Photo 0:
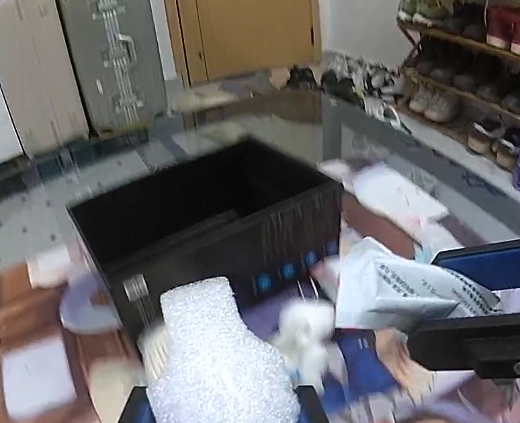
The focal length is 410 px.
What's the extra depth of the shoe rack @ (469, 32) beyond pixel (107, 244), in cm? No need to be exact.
98 cm.
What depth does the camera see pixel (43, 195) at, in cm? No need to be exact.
55 cm.
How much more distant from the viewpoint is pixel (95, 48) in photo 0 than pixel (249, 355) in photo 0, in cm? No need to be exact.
132 cm.
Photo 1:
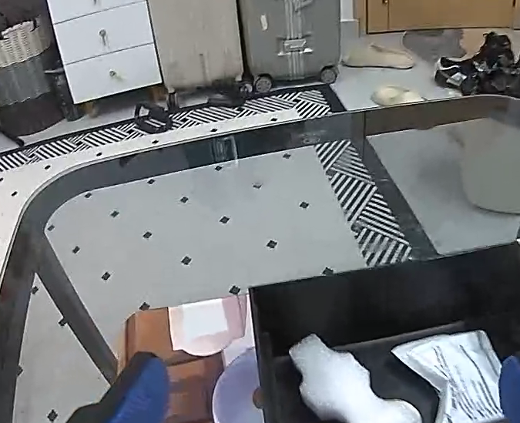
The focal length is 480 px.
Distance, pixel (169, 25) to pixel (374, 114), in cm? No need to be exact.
113 cm.
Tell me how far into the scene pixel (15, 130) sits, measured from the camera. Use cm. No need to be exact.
169 cm.
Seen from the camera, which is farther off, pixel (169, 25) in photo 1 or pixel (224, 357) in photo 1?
Pixel (169, 25) in photo 1.
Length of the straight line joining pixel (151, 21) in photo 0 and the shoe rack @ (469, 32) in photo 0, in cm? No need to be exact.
119 cm.
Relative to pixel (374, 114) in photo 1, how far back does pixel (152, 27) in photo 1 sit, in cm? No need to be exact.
91 cm.
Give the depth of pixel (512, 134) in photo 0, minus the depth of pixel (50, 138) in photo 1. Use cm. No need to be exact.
-30 cm.
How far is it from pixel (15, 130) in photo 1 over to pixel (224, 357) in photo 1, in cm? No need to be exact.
172 cm.
